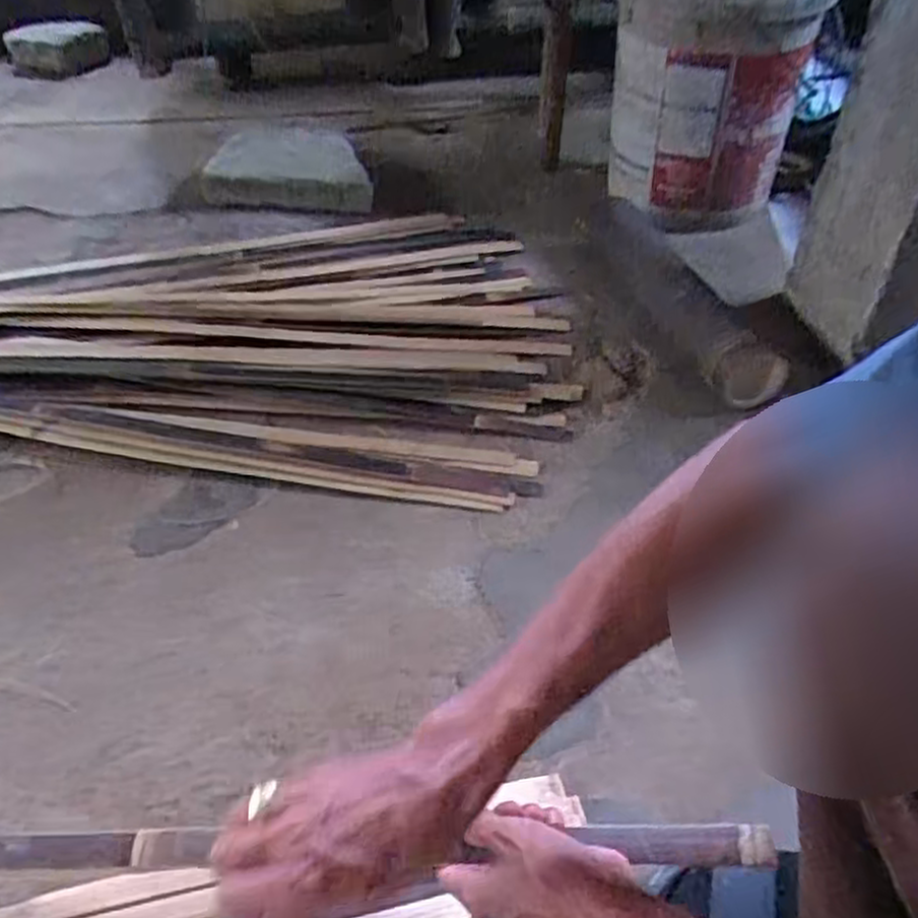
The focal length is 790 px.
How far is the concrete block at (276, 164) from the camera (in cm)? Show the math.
Endpoints: (199, 173), (372, 183)
Actual size ≈ 30.7 cm
Apparent size = √((372 - 199)² + (183 - 173)²) = 173 px
Depth = focal length × actual size / apparent size = 790 × 30.7 / 173 = 140.2 cm
